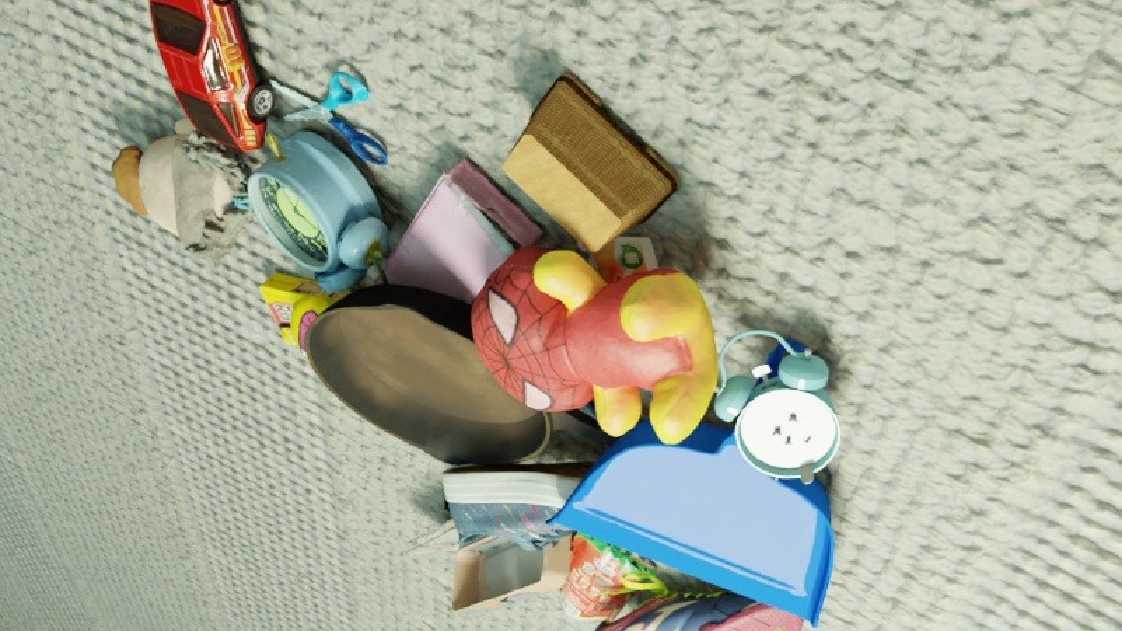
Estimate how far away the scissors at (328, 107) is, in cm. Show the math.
Opposite edges: (267, 147), (385, 147)
Real size parallel to the image plane ≈ 9.7 cm
Size in pixels = 385 - 267 = 118 px
Focal length ≈ 1290 px
Distance from the camera = focal length · real size / size in pixels = 1290 · 9.7 / 118 = 106.0 cm
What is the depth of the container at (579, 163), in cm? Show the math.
Opposite edges: (534, 109), (647, 218)
Real size parallel to the image plane ≈ 11.0 cm
Size in pixels = √((647 - 534)² + (218 - 109)²) = 157 px
Distance from the camera = focal length · real size / size in pixels = 1290 · 11.0 / 157 = 90.4 cm
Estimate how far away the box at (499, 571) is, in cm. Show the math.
Opposite edges: (407, 553), (565, 574)
Real size parallel to the image plane ≈ 16.7 cm
Size in pixels = √((565 - 407)² + (574 - 553)²) = 159 px
Distance from the camera = focal length · real size / size in pixels = 1290 · 16.7 / 159 = 135.5 cm
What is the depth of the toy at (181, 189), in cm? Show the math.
Opposite edges: (125, 146), (241, 233)
Real size parallel to the image plane ≈ 13.4 cm
Size in pixels = √((241 - 125)² + (233 - 146)²) = 145 px
Distance from the camera = focal length · real size / size in pixels = 1290 · 13.4 / 145 = 119.2 cm
